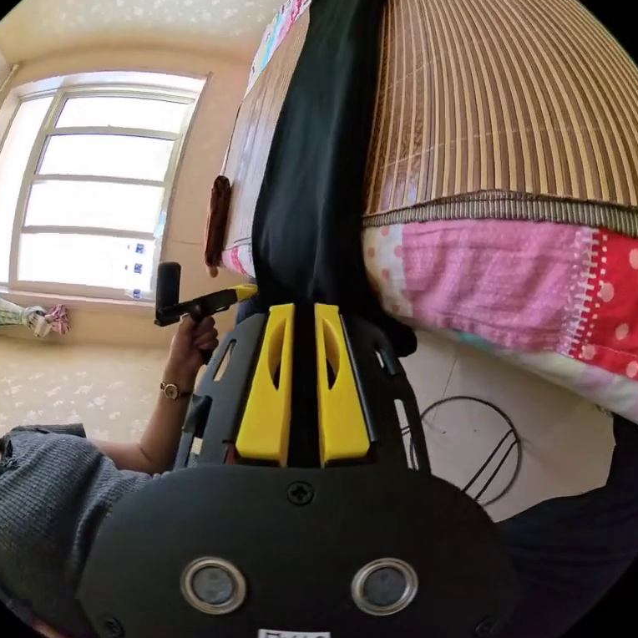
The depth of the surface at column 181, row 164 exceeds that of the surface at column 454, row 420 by 0.60m.
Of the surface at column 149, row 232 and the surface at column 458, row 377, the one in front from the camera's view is the surface at column 458, row 377.
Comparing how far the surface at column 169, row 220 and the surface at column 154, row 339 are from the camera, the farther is the surface at column 154, row 339.
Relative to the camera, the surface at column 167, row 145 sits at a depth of 1.21m.
